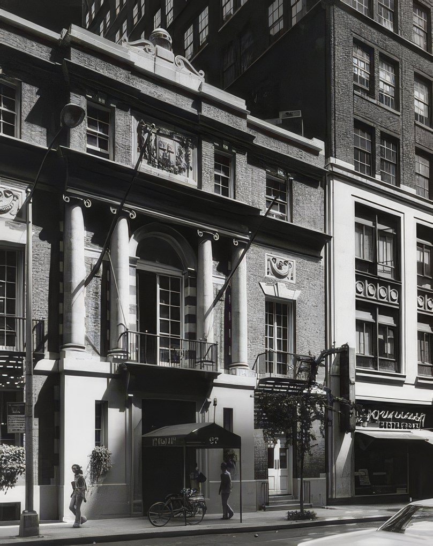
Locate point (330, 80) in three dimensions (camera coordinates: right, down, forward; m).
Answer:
(5.26, -8.88, 34.72)

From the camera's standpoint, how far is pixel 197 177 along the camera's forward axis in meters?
28.2

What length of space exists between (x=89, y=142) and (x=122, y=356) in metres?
7.24

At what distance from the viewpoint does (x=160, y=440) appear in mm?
22891

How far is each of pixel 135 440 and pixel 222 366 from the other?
16.4 ft

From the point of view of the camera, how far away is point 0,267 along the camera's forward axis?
75.6 ft

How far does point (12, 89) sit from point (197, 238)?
8.39 meters

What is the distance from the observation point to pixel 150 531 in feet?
62.8

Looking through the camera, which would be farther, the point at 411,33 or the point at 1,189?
the point at 411,33

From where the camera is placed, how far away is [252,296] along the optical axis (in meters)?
29.7

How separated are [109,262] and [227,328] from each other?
587 cm

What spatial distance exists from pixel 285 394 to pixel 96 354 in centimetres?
658

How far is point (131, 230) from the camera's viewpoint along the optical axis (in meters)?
26.1

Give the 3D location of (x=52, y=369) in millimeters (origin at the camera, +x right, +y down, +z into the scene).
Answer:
(-5037, 2966, 23156)

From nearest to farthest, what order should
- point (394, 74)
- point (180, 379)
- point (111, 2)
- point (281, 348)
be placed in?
point (180, 379), point (281, 348), point (394, 74), point (111, 2)

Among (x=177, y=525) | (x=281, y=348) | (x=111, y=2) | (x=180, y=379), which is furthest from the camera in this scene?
(x=111, y=2)

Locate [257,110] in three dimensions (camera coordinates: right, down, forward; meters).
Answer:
(2.09, -8.32, 38.50)

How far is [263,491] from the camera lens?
28.3 meters

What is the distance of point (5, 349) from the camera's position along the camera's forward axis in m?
22.2

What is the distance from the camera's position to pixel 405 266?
123ft

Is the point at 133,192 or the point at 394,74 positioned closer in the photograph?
the point at 133,192

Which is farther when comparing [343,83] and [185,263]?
[343,83]

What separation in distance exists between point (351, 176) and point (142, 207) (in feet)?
41.3
